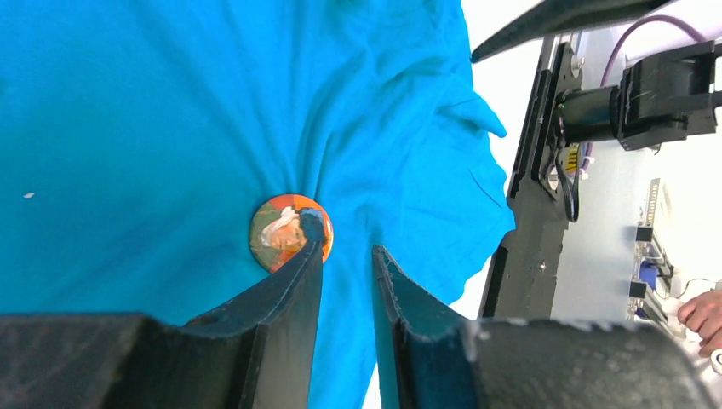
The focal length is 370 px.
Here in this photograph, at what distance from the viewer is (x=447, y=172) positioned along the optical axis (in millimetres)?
304

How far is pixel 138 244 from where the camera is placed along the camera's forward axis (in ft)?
0.511

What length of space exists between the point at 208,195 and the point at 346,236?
89 millimetres

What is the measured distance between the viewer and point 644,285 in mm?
721

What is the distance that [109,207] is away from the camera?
14.8 centimetres

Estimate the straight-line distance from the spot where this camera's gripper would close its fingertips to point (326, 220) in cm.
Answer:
4.5

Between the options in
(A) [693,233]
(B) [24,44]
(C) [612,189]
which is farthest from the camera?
(A) [693,233]

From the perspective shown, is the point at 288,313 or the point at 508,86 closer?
the point at 288,313

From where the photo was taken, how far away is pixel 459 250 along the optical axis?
1.045 ft

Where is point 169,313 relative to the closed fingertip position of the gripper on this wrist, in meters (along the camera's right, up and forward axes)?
(-0.080, -0.030, 0.015)

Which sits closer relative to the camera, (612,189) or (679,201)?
(612,189)

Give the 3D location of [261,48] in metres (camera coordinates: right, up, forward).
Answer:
(-0.050, 0.083, 0.189)

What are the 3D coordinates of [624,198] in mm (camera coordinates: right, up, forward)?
(503, 21, 690)

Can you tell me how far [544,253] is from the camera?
44.2 centimetres

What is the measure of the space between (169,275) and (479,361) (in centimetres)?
16.4

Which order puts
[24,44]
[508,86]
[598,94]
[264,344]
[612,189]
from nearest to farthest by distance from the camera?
[264,344] → [24,44] → [508,86] → [598,94] → [612,189]

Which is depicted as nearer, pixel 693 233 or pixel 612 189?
pixel 612 189

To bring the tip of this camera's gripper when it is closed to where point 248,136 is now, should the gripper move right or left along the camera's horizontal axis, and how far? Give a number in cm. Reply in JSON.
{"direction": "left", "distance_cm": 5.1}

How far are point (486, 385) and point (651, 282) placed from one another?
0.991 m

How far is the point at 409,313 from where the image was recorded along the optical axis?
78 millimetres

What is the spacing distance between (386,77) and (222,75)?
0.112 metres

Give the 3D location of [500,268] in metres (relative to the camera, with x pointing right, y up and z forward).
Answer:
(0.144, -0.061, 0.373)

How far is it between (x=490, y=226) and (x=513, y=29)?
237 millimetres

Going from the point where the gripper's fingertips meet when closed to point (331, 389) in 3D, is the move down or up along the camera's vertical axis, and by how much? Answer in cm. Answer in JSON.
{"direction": "down", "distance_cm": 9.5}

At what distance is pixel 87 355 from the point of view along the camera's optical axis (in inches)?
1.23

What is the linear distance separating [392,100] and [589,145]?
41.7 cm

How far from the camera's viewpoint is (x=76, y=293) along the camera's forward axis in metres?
0.142
